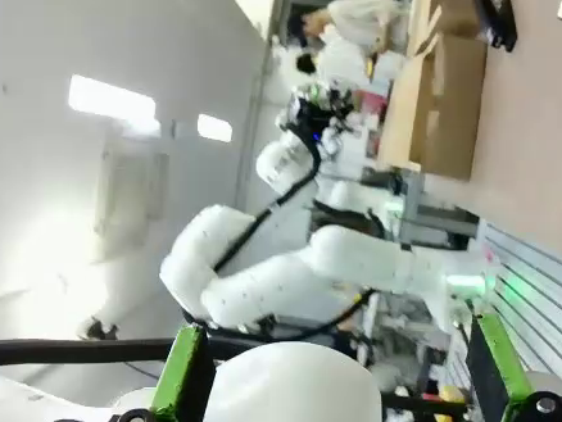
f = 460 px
Pixel (191, 373) is how far from the camera? I need it in meters.
Answer: About 0.12 metres
Pixel (239, 139) is how far from the camera? I need it in meters.
Answer: About 5.76 metres
Pixel (85, 391) is how far from the camera? I need it in meters.
Answer: About 3.02 metres
Pixel (117, 275) is how far from the camera? I need it in meters.
Answer: About 3.25 metres
Pixel (154, 262) is how far from the camera? I need it in meters.
Answer: About 3.87 metres
